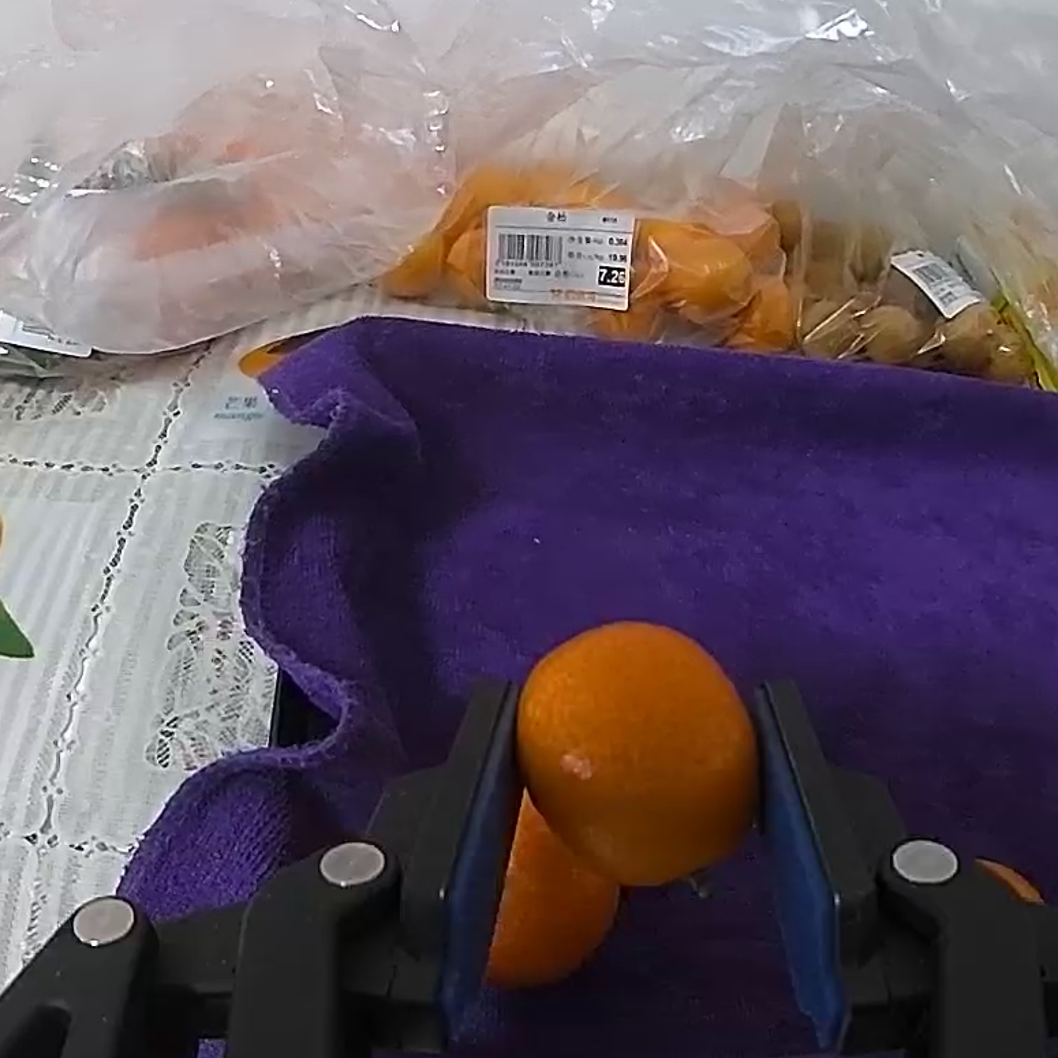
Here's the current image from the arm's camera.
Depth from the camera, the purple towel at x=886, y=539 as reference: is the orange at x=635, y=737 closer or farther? closer
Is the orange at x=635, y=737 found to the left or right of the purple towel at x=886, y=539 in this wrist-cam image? left
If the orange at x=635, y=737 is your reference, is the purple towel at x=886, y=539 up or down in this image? up
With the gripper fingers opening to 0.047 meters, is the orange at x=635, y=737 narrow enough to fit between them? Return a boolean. True
